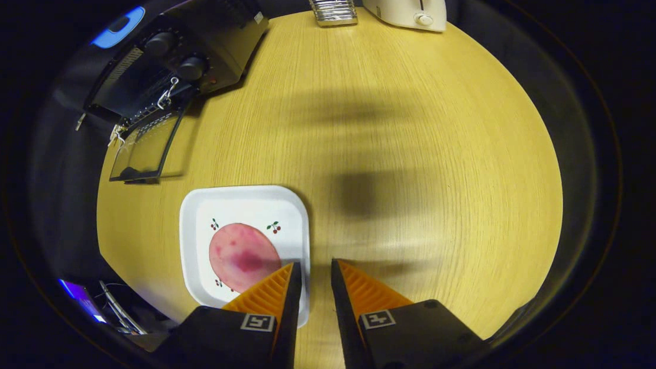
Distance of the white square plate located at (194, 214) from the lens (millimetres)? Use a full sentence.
The camera is separated from the white square plate located at (194, 214) by 185 millimetres.
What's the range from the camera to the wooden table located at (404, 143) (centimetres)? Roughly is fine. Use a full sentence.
The wooden table located at (404, 143) has a depth from the camera of 17 centimetres.
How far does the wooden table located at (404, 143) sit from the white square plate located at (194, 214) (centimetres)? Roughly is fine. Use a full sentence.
Measured point to point, the white square plate located at (194, 214) and the wooden table located at (404, 143) are 24 centimetres apart.
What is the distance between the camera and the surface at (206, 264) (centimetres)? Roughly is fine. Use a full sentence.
The surface at (206, 264) sits 17 centimetres from the camera.
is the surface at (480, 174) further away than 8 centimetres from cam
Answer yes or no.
Yes.
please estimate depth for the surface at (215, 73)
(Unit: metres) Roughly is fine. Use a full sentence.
The surface at (215, 73) has a depth from the camera of 0.18 metres.
